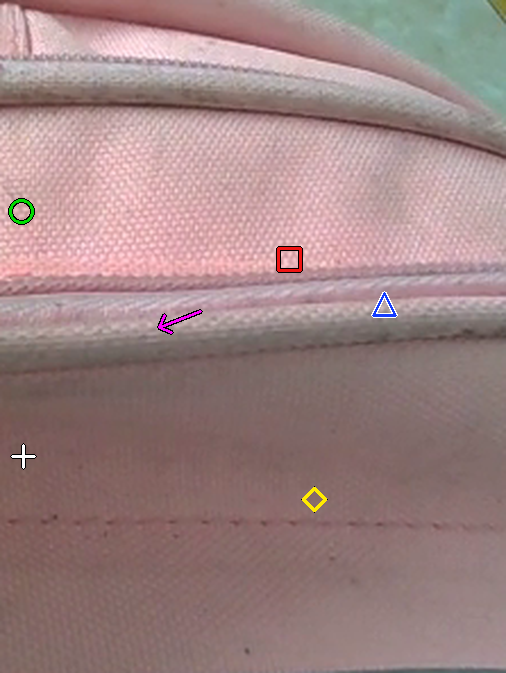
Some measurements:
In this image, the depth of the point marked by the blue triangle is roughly 10cm.
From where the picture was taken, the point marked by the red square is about 12cm away.
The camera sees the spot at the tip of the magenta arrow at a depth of 9cm.
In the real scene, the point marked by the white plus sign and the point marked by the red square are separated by 4cm, point to point.
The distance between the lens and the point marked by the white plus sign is 10cm.
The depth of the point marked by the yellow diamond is 12cm.
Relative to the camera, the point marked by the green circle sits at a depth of 11cm.
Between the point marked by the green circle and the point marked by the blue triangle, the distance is 5cm.
